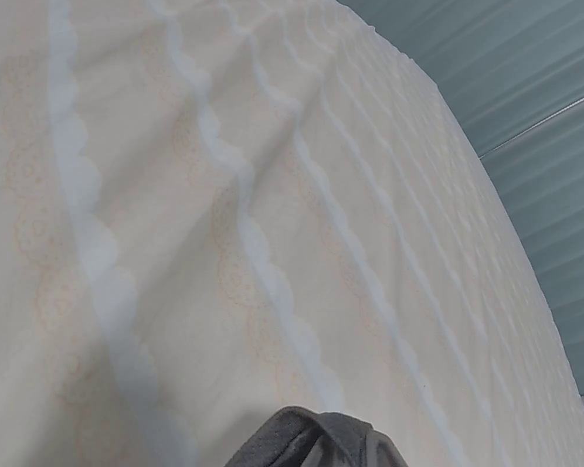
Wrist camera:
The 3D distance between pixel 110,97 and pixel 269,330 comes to 13.6 cm.
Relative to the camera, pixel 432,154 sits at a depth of 46.4 cm.
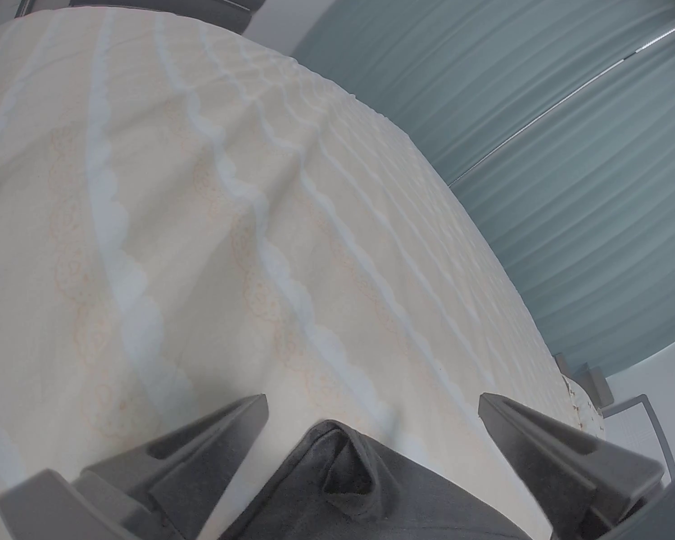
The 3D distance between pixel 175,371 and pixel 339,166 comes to 24.7 cm.
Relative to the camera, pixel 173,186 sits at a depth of 10.8 cm.
